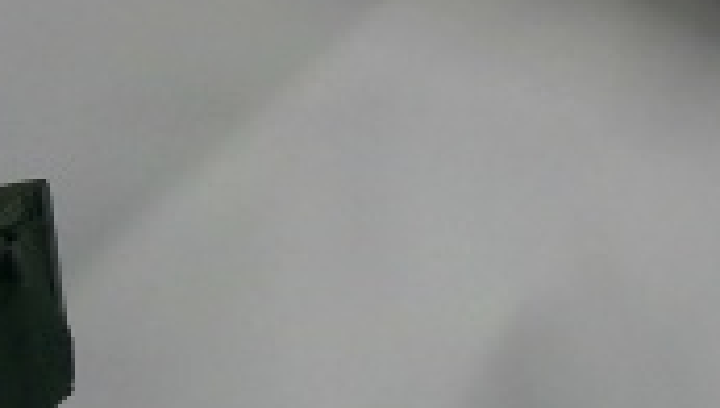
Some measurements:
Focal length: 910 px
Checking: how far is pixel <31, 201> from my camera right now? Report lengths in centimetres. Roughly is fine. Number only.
9
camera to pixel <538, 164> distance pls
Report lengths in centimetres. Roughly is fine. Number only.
21
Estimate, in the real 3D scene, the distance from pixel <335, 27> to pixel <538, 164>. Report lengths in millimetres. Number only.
62
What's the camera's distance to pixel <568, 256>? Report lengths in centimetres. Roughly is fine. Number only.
20
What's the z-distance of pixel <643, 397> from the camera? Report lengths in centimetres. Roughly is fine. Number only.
18
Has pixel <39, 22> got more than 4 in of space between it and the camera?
Yes.
